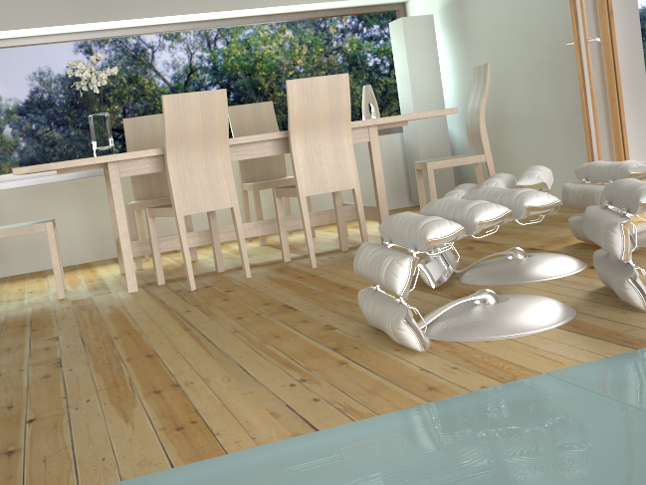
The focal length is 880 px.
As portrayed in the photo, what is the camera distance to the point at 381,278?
273cm

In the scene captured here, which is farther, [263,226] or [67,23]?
[67,23]

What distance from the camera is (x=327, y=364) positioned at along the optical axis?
272cm

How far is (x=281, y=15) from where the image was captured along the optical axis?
7.50 m

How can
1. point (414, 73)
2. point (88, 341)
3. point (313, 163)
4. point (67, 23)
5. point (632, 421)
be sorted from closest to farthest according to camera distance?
point (632, 421), point (88, 341), point (313, 163), point (67, 23), point (414, 73)

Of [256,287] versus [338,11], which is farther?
[338,11]

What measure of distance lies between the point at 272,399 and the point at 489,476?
2.82ft

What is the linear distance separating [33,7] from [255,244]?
2415mm

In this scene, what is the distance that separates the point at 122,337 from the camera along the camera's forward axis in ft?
11.9

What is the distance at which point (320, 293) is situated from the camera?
3.99 m

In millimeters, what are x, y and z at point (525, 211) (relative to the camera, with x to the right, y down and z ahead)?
(620, -95, 2692)

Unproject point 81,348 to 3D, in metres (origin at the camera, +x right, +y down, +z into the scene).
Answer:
(-0.96, 0.42, 3.54)

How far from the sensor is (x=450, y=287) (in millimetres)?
3680

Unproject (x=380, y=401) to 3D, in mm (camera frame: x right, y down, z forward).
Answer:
(149, 408, 2281)

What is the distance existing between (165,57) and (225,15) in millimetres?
605

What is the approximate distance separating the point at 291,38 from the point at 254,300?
13.3 feet

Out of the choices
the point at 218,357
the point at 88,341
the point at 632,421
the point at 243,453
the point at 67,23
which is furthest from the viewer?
the point at 67,23

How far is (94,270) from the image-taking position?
20.3ft

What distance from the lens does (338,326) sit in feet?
10.7

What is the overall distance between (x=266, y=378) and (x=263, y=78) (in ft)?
17.1

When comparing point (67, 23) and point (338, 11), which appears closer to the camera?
point (67, 23)

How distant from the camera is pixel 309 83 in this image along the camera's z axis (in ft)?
15.3

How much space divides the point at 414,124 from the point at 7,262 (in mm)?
3305
